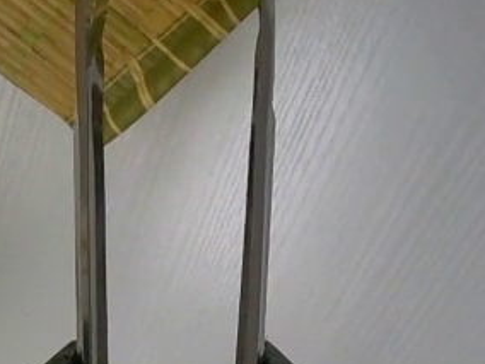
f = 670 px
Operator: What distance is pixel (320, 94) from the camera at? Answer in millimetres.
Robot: 274
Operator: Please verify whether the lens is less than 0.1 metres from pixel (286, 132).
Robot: no
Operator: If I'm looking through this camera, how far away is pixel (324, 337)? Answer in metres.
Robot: 0.314
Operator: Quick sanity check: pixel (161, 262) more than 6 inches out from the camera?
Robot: yes
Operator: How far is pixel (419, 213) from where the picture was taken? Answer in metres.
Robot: 0.293
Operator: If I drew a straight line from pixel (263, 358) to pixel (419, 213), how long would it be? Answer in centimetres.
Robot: 18.2
